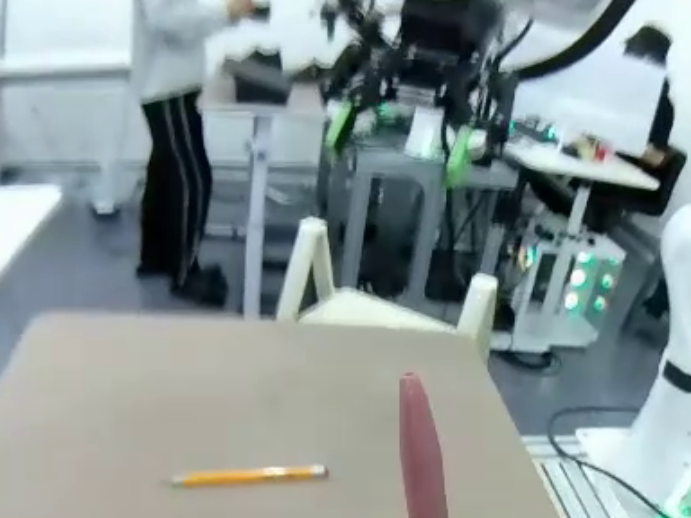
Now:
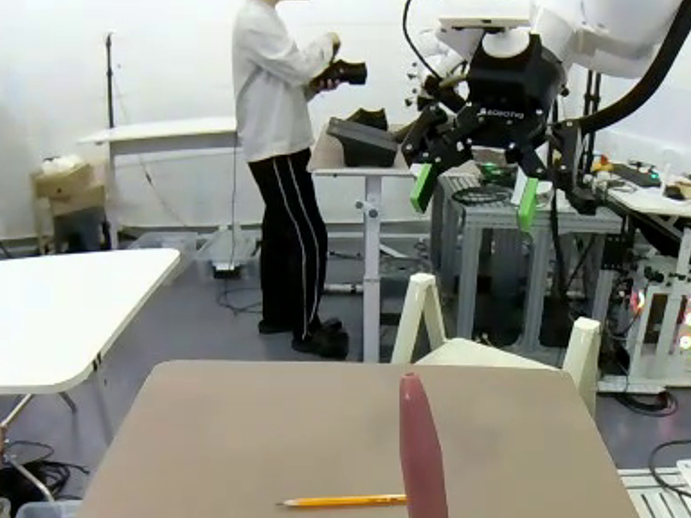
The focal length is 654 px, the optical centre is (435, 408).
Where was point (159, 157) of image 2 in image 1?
[47, 91]
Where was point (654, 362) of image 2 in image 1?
[539, 321]
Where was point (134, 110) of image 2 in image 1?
[25, 40]
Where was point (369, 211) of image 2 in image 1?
[257, 153]
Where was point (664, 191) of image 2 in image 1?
[561, 149]
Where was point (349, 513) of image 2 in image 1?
[244, 488]
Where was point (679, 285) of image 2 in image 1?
[569, 244]
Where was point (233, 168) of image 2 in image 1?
[122, 104]
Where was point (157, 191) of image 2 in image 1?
[42, 127]
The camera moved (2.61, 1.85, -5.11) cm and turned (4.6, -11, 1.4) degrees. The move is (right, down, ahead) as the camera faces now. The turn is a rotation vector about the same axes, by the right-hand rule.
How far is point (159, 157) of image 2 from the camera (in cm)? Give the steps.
Same point in image 1: (47, 91)
Lens distortion: too large to triangulate
Estimated depth ≈ 360.2 cm
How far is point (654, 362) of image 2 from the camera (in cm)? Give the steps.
Same point in image 1: (539, 321)
Lens distortion: too large to triangulate
Estimated depth ≈ 280.9 cm
